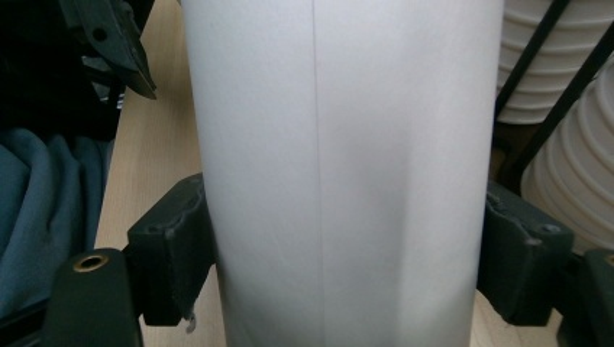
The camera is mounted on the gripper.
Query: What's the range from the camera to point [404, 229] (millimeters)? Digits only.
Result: 57
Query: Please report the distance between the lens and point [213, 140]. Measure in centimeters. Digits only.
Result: 6.1
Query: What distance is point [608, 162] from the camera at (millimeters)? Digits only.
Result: 127
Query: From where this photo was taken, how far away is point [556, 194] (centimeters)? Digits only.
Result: 15.6
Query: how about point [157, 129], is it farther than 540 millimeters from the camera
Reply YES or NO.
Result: NO.
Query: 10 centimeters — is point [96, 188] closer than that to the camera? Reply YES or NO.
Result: NO.
